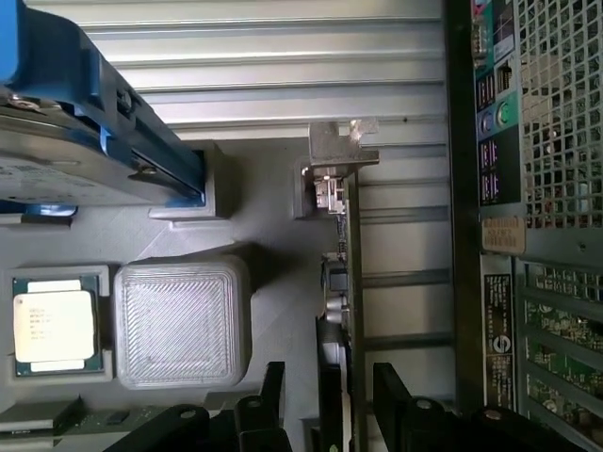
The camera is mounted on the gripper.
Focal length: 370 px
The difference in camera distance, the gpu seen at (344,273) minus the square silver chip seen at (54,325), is -49 millimeters.
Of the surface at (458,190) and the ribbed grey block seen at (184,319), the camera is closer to the ribbed grey block seen at (184,319).
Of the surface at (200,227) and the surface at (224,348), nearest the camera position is the surface at (224,348).
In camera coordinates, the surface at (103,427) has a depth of 194 millimeters.
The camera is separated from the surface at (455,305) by 215 millimeters.
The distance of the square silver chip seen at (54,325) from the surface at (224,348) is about 168 millimeters.
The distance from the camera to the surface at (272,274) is 220 millimeters.
